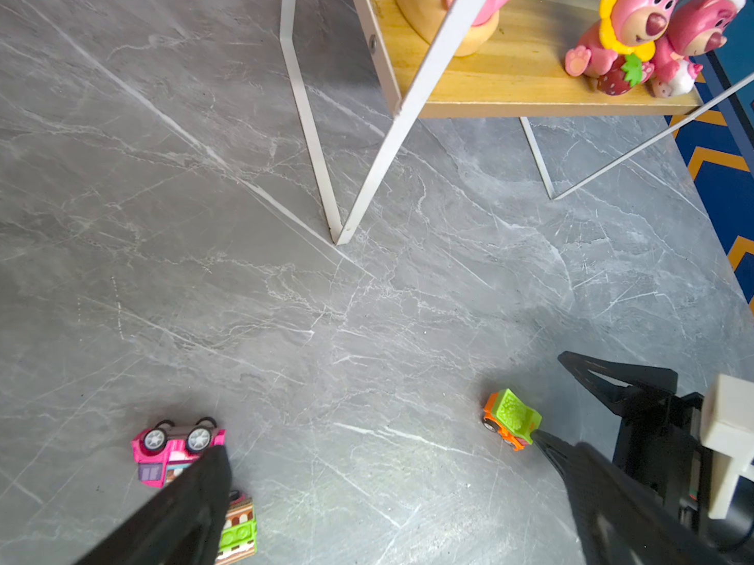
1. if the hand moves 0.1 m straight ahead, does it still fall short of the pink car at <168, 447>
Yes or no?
No.
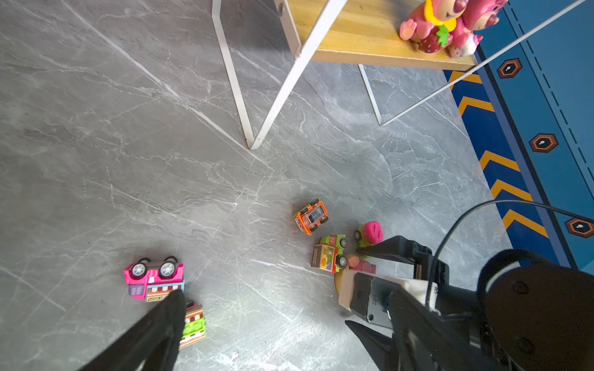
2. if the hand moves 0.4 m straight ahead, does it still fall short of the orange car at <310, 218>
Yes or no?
No.
